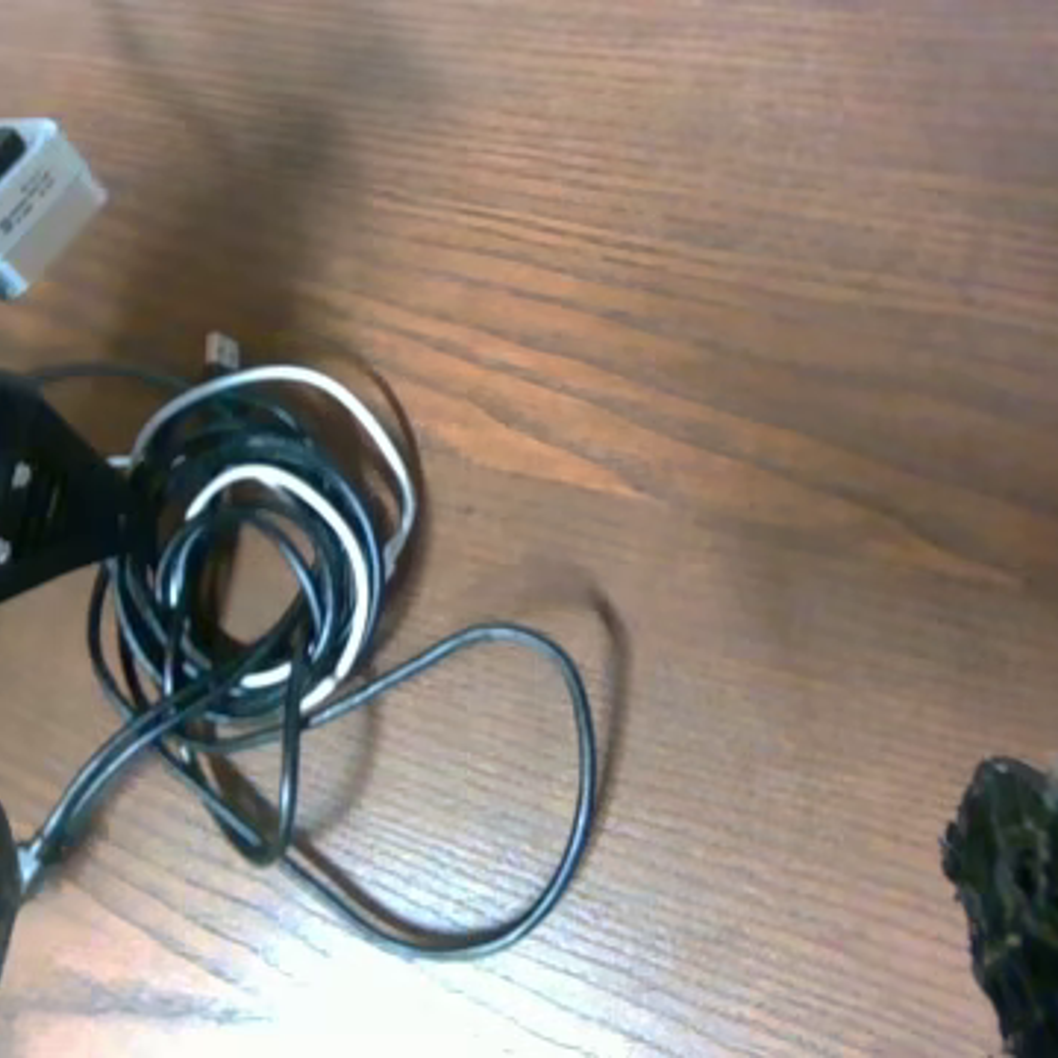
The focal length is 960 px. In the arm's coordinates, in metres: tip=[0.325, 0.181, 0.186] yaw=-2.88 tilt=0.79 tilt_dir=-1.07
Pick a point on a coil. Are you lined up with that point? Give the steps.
Coil: at (248, 559)
Spot straight below the gripper: (621, 864)
Offset right in the image ≈ -0.121 m
Offset up in the image ≈ 0.098 m
Image right, in the arm's axes = (cos(yaw), sin(yaw)) = (cos(-2.88), sin(-2.88)) = (-0.966, -0.259)
Image up, in the arm's axes = (-sin(yaw), cos(yaw)) = (0.259, -0.966)
Move = offset right × image right + offset up × image up = -0.121 × (-0.966, -0.259) + 0.098 × (0.259, -0.966) = (0.142, -0.063) m
Target = tip + move = (0.325, 0.181) + (0.142, -0.063) = (0.467, 0.118) m
Distance to move = √(0.142² + (-0.063)²) = 0.155 m
Lined up (within 0.02 m)? 0.155 ≥ 0.02, so no
